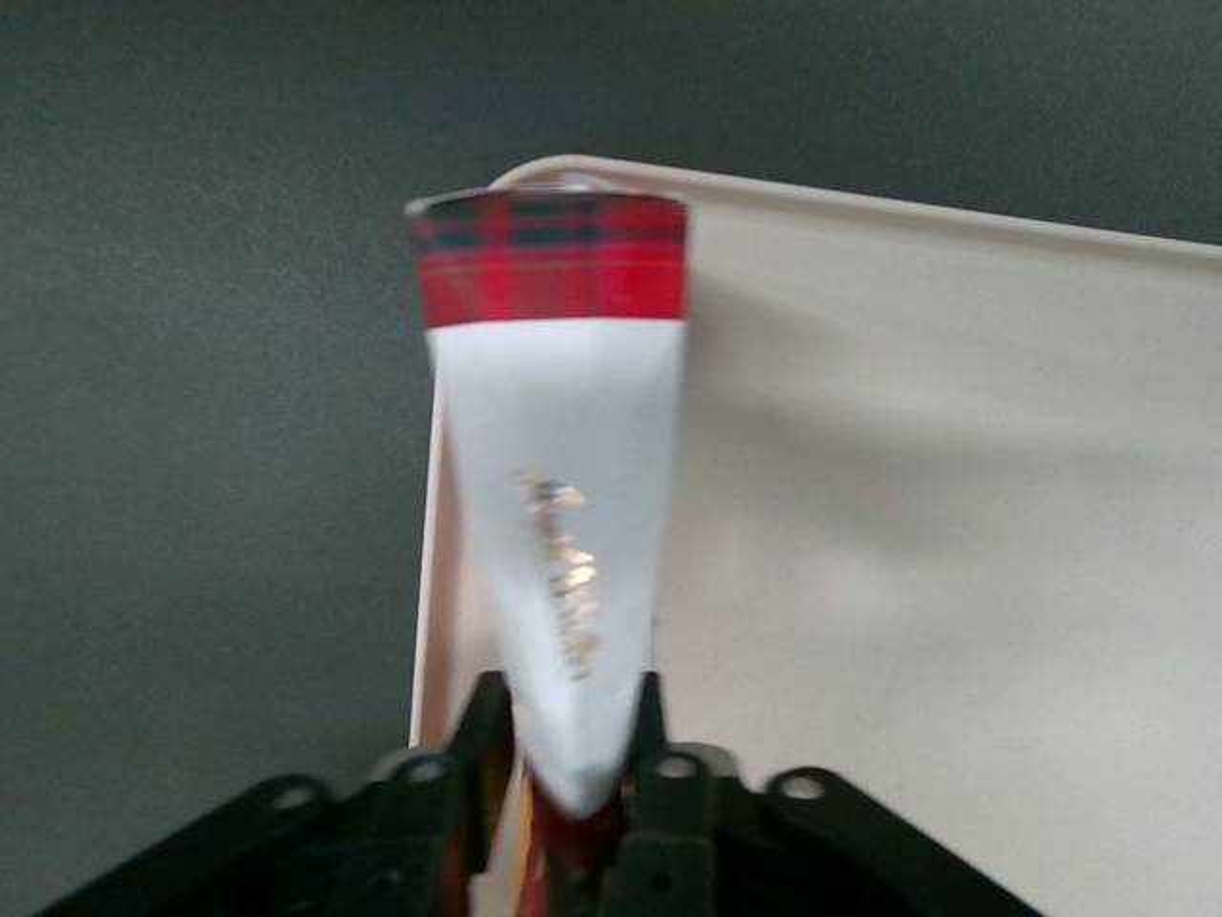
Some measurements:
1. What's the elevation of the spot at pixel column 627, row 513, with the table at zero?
3.8 in.
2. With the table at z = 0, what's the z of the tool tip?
2.4 in.
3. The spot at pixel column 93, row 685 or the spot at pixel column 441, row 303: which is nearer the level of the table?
The spot at pixel column 93, row 685.
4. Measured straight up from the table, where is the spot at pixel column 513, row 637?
3.8 in.
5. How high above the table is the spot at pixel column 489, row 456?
3.8 in.
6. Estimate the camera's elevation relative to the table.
8.4 in.
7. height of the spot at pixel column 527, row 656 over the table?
3.9 in.
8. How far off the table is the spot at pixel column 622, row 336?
3.8 in.
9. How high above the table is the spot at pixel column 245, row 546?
0.0 in.
